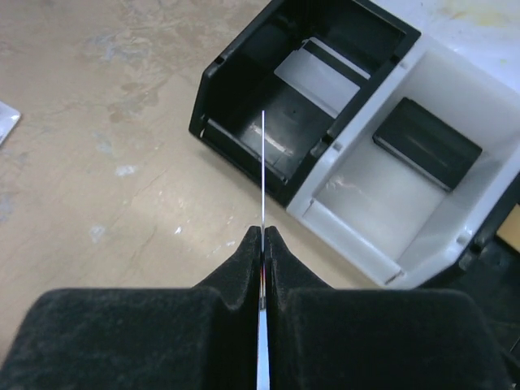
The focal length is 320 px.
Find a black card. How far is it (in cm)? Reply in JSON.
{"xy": [426, 138], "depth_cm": 30.8}
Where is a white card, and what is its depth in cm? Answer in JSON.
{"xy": [321, 77], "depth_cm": 33.4}
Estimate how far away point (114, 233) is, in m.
0.321
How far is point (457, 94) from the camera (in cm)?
27.3
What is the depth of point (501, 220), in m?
0.227
